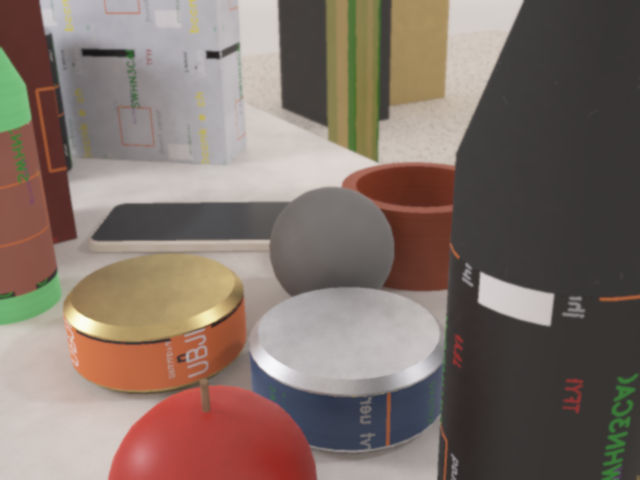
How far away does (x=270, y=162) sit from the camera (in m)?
0.65

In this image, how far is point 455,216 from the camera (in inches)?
7.43

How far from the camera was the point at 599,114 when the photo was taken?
157mm

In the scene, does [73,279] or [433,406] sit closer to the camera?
[433,406]

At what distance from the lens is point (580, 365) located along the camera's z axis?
17.4cm

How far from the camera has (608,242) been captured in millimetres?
161

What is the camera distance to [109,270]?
37.2 cm

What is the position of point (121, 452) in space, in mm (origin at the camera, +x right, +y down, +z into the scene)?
(-59, 63, 220)

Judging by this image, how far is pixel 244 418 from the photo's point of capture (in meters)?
0.22

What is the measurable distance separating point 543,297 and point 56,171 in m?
0.38

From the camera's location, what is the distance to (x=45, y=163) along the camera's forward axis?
471mm

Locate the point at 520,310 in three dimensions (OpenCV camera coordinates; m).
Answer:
(0.047, 0.017, 0.174)

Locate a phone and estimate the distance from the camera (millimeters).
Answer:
(187, 227), 494 millimeters

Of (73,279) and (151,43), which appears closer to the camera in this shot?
(73,279)

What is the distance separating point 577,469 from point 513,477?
16mm

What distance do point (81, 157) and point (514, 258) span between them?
1.890 ft

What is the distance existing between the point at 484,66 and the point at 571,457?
488.5 centimetres

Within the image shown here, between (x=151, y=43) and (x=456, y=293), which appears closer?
(x=456, y=293)
